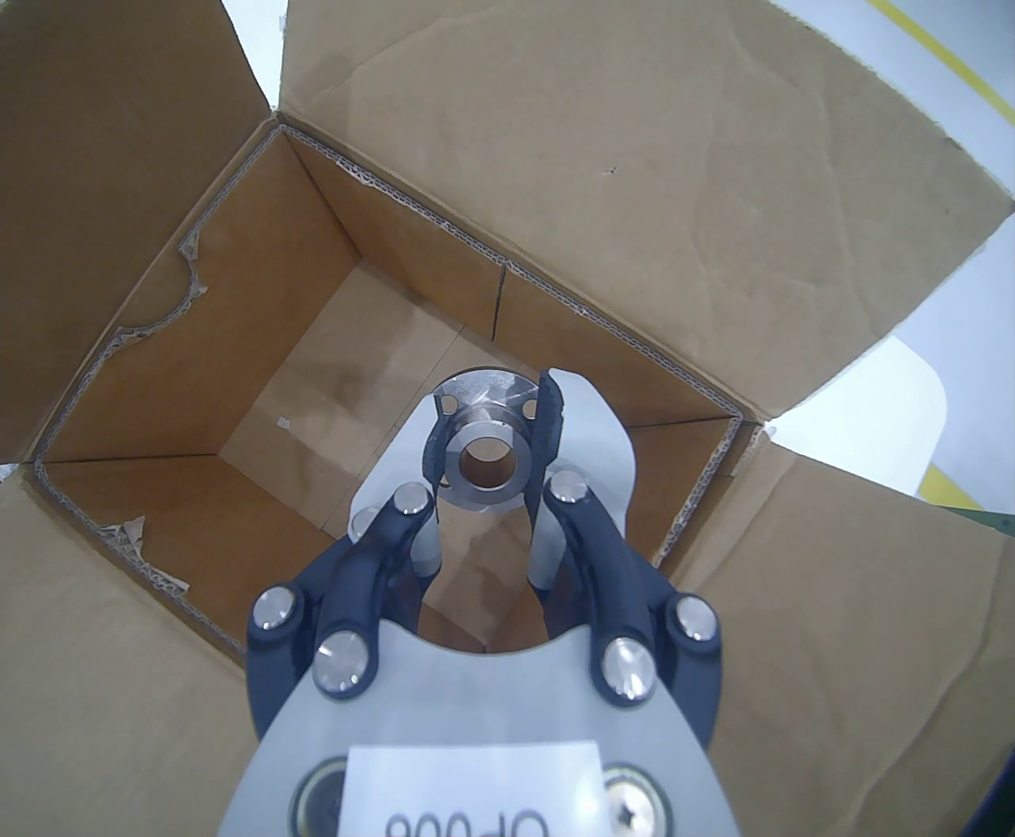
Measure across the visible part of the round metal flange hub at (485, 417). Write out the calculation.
Physical span ~ 5.1 cm
Endpoints: (485, 368), (485, 510)
Apparent span = 510 - 368 = 142 px
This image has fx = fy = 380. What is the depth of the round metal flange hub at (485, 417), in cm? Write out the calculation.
Depth = focal length * physical span / apparent span = 380 * 5.1 / 142 = 13.6 cm
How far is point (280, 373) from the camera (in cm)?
34.1
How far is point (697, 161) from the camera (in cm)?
13.3
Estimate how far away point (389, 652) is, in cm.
6.1
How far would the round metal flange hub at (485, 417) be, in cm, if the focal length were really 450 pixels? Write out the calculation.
Depth = focal length * physical span / apparent span = 450 * 5.1 / 142 = 16.2 cm
